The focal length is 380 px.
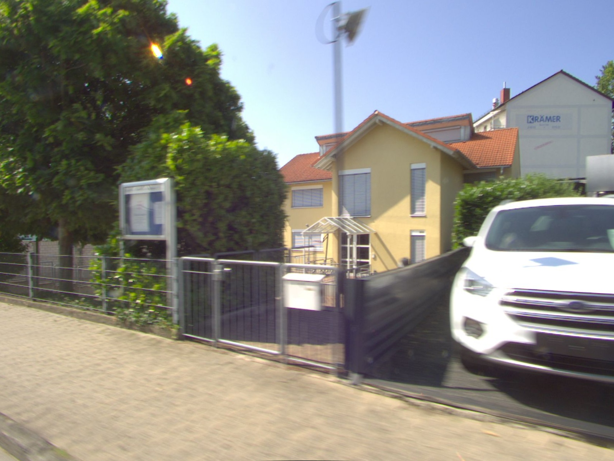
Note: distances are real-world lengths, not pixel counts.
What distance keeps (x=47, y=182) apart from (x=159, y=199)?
3.13m

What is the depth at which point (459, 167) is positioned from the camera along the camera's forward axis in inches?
873

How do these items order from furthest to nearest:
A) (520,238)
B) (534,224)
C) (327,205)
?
(327,205) > (520,238) > (534,224)

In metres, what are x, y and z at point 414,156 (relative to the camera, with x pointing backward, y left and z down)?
(-18.80, -5.35, -3.54)

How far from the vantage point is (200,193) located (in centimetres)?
532

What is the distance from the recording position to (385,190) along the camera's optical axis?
19.6 meters

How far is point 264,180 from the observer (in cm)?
646

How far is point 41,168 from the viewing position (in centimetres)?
758

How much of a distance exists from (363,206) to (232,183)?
49.7ft

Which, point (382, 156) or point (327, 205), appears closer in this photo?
point (382, 156)

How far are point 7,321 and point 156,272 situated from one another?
9.66 ft

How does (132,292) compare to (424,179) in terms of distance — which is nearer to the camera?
(132,292)

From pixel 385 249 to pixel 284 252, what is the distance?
1328 centimetres

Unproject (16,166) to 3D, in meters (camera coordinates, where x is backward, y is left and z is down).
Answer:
(-7.50, 5.79, -1.21)

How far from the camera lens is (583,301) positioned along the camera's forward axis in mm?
2585

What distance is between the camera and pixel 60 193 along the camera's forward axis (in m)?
6.89

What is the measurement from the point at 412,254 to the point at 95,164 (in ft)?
50.2

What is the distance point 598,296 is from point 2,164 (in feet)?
31.3

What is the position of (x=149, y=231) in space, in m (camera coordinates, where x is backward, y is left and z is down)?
(-5.35, 2.25, 0.01)

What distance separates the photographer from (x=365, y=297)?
17.0m

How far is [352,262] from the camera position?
812 inches

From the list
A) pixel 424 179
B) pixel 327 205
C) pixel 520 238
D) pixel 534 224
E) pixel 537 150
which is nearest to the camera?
pixel 534 224

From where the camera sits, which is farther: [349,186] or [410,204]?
[349,186]
